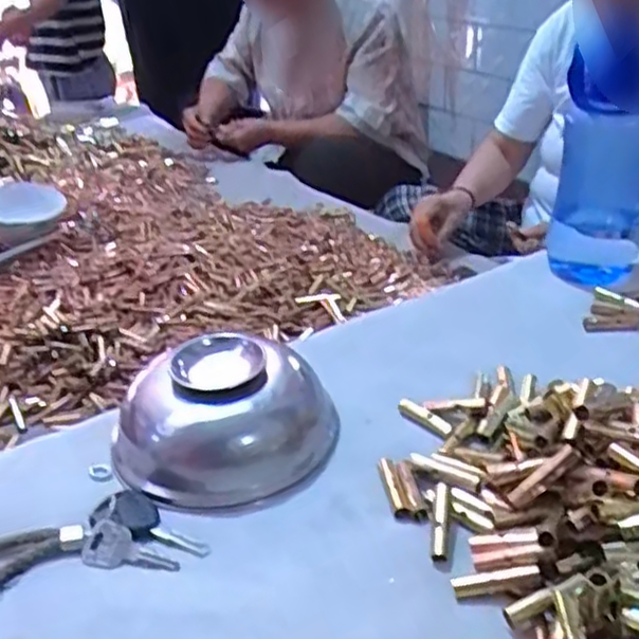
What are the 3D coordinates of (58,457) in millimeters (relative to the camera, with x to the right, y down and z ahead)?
(-161, 85, 463)

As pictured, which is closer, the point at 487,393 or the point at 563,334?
the point at 487,393

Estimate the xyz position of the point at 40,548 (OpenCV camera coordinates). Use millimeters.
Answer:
(-147, 121, 394)

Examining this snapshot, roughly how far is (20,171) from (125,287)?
23.57 inches

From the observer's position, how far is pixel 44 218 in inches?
46.86

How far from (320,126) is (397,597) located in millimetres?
1634

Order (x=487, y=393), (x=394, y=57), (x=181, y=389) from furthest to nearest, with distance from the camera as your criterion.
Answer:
(x=394, y=57) > (x=487, y=393) > (x=181, y=389)

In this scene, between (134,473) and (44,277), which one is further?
(44,277)

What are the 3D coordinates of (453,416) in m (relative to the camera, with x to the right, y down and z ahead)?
(0.088, 0.064, 0.487)

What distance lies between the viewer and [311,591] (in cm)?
37.4

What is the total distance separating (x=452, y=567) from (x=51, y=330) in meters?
0.666

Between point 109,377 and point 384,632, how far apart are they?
1.945ft

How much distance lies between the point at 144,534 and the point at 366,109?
1571mm

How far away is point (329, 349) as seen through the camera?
56.4 centimetres

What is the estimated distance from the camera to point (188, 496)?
1.411 ft

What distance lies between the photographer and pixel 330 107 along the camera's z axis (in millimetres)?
1890

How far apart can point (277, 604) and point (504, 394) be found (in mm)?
209

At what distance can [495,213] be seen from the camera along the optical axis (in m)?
1.476

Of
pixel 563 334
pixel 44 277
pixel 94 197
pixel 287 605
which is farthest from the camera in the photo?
pixel 94 197

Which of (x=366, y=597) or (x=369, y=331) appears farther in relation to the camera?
(x=369, y=331)

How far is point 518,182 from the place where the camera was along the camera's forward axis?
1.462 meters

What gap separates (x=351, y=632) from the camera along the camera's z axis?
350 millimetres

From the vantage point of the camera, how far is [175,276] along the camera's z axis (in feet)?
3.319
